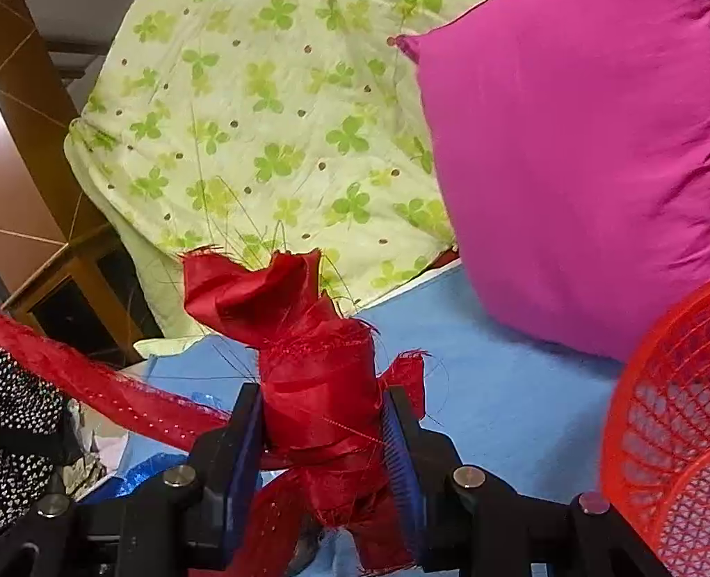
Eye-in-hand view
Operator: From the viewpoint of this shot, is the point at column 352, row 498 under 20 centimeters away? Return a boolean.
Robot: true
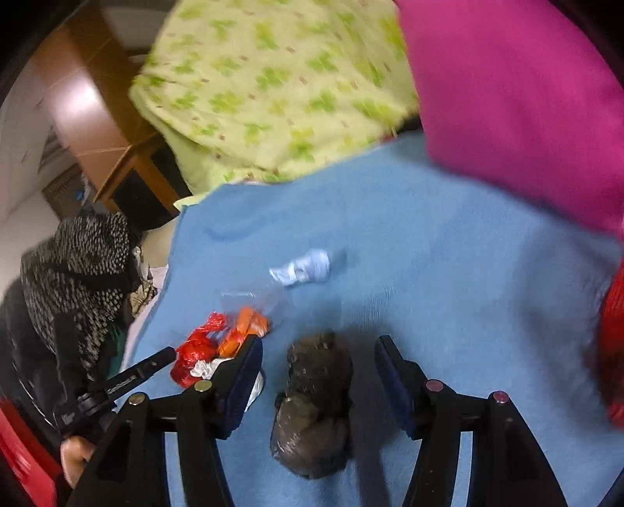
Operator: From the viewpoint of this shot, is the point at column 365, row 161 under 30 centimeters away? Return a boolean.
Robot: false
